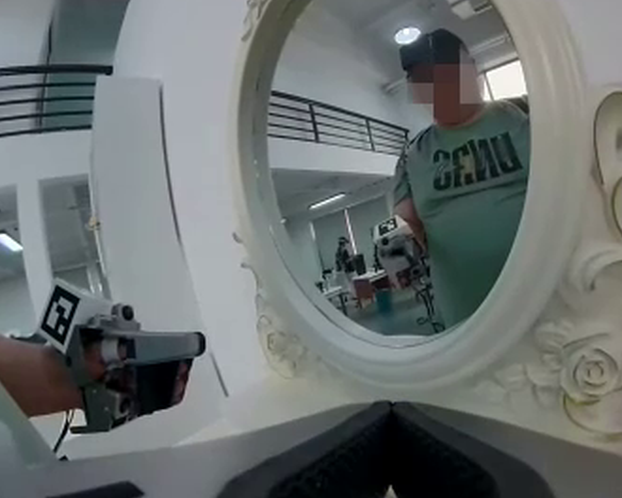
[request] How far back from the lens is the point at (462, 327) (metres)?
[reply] around 0.262 m
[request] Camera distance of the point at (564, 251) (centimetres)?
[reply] around 17.1 cm
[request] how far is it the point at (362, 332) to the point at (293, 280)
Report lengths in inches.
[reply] around 6.4 in
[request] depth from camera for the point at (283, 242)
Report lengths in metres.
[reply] around 0.539 m
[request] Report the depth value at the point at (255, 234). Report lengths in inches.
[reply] around 21.0 in
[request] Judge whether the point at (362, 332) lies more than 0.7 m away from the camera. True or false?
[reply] false
